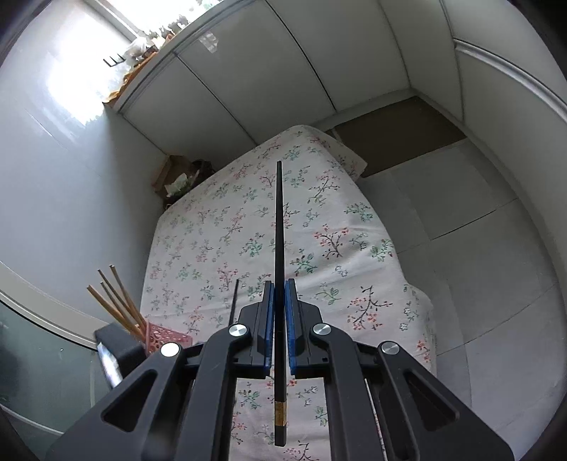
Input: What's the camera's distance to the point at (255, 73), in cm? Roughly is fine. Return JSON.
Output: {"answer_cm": 68}
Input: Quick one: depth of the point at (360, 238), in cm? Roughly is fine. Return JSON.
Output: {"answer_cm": 28}
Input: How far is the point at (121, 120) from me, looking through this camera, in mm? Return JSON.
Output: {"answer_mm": 710}
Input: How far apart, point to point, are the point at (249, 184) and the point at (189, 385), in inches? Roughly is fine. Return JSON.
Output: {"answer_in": 18}
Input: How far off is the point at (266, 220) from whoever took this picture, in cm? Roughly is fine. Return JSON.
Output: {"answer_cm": 40}
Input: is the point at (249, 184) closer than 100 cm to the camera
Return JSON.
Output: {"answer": true}
